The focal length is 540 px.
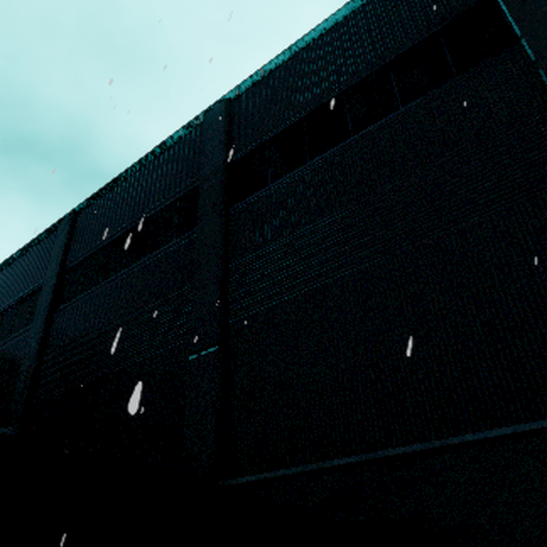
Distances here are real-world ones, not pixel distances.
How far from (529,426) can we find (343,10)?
1003 centimetres

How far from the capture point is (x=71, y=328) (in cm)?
1618

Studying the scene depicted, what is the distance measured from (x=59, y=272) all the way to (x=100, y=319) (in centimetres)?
394

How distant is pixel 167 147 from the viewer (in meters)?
16.6

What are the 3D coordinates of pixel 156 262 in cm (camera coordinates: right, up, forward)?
(-316, 27, 1442)

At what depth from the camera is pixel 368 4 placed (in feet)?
40.9

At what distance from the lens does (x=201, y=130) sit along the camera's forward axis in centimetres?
1559

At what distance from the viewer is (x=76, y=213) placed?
19405mm

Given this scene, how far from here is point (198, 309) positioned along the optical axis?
475 inches

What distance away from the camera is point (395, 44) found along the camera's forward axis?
11.3 m

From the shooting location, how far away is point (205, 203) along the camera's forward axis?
13533mm

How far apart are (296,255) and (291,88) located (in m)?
4.89

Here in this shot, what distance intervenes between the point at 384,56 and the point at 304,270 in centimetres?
501

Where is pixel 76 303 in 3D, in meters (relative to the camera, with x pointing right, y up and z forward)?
(-6.11, -0.95, 16.62)

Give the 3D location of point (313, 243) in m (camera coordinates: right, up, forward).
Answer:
(0.75, 0.59, 10.78)

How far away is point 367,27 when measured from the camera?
1218 cm
